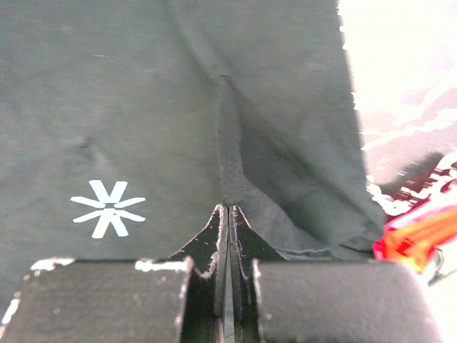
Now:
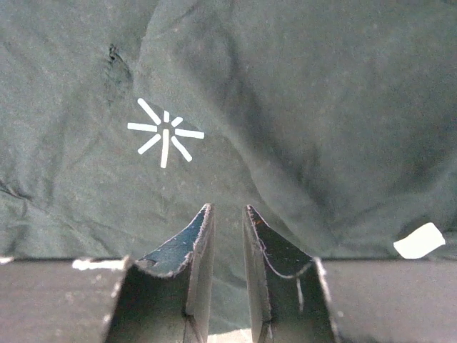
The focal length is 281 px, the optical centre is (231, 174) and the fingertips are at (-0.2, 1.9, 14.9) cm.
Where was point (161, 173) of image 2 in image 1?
[90, 241]
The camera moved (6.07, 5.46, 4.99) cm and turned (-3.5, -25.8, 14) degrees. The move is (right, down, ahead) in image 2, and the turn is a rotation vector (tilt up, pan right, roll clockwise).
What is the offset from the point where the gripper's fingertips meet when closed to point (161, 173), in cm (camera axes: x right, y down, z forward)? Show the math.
In image 1: (90, 241)
Lens distortion: small
Corrected for the turn = (90, 241) rotated by (3.5, 25.8, -14) degrees = (242, 232)
Disparity in x = 242 − 161 = 81 px
Pixels from centre = 242 − 231 = 11 px
Depth = (focal length × move right − pixels from centre × move ahead) / disparity = (281 × 6.07 − 11 × 4.99) / 81 = (1705.67 − 54.89) / 81 = 1650.78 / 81 = 20.4 cm
Right of the camera = (x − centre x) × depth / focal length = (161 − 231) × 20.4 / 281 = -5.1 cm
Down from the camera = (y − centre y) × depth / focal length = (173 − 174) × 20.4 / 281 = -0.1 cm
From the fingertips = (right, down, depth) − fingertips = (-5.1, -0.1, 20.4) − (-0.2, 1.9, 14.9) = (-4.9, -2.0, 5.5) cm
Is that point where the fingertips would close? no
